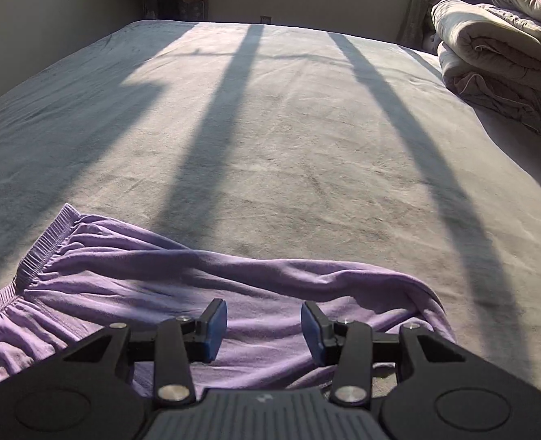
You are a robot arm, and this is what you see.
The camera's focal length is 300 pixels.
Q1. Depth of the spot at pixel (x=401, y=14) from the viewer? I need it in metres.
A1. 1.644

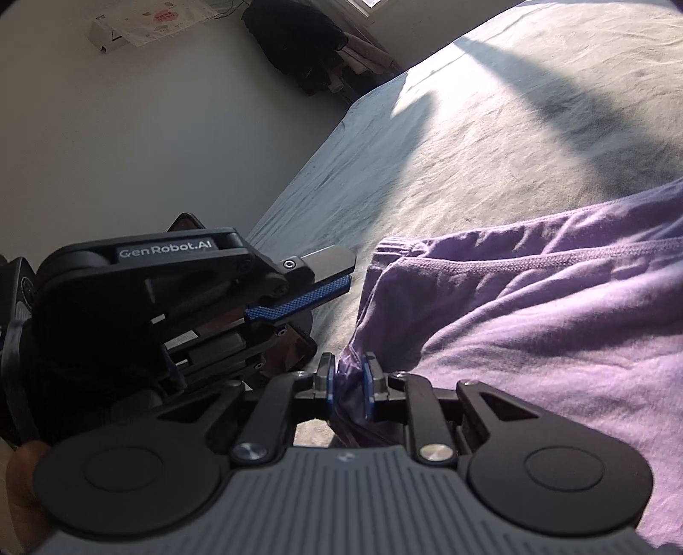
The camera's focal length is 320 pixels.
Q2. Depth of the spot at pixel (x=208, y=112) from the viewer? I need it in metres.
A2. 1.582

